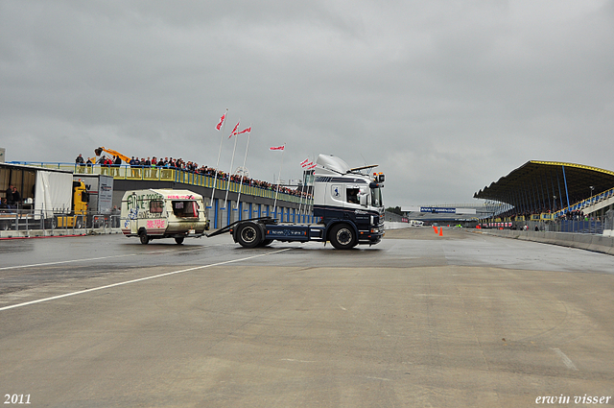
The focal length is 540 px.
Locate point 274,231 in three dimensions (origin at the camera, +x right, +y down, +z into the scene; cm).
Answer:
(-141, 122, 2391)

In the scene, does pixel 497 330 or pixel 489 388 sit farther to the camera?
pixel 497 330

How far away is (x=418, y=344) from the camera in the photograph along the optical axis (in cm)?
579

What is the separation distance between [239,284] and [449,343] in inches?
214

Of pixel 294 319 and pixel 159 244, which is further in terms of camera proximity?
pixel 159 244

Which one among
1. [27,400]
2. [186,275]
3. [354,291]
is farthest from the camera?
[186,275]

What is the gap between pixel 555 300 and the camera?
8867mm

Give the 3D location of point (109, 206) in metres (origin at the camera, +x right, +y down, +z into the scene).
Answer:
(-14.06, 0.21, 38.88)

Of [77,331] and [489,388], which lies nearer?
[489,388]

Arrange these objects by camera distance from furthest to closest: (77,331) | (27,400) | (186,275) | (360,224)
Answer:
(360,224) → (186,275) → (77,331) → (27,400)

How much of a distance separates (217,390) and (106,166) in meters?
46.9

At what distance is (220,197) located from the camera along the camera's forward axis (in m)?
56.9

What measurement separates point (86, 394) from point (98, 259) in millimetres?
12887

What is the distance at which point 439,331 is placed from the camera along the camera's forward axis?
6.42m

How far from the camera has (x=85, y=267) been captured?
13562mm

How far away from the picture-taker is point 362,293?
31.2 feet

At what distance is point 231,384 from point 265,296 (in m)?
4.69

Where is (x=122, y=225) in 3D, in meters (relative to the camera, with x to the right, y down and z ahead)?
(-8.95, 1.02, 26.42)

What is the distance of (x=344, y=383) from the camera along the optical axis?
4.43 m

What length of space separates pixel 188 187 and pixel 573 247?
33035mm

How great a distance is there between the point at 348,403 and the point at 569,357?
262cm

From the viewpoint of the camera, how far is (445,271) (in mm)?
13430

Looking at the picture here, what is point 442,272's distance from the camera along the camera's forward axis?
13188mm
